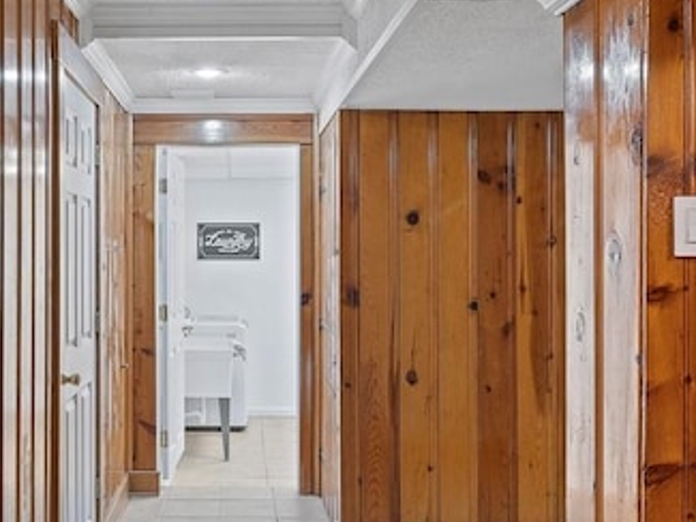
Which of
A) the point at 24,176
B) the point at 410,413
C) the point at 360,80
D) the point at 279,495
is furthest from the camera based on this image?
the point at 279,495

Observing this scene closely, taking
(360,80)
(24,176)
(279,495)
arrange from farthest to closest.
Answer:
(279,495)
(360,80)
(24,176)

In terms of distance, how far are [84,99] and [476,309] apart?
2.02 meters

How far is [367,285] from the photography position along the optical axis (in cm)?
417

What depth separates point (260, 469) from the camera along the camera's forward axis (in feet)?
19.3

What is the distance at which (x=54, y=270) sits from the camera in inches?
113

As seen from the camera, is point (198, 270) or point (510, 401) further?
point (198, 270)

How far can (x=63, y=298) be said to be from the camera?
3.07m

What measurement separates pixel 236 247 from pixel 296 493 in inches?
132

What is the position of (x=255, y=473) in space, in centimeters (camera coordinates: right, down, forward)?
(-61, 141, 575)

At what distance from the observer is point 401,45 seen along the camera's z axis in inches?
113

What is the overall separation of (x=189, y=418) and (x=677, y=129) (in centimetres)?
565

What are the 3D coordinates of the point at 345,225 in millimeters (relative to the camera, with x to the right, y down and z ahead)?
(-18, -165, 4158)

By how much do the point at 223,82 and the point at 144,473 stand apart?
2.30 meters

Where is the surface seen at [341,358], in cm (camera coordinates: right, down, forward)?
(-4, 46, 418)

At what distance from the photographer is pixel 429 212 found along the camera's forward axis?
4.20 metres

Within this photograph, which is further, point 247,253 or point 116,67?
point 247,253

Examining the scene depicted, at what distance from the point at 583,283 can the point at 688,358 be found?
379 mm

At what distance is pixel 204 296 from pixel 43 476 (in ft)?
17.5

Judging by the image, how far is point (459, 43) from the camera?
2.86 m

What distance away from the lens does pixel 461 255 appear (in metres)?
4.20

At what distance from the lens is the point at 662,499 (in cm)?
191

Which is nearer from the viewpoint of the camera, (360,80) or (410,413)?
(360,80)
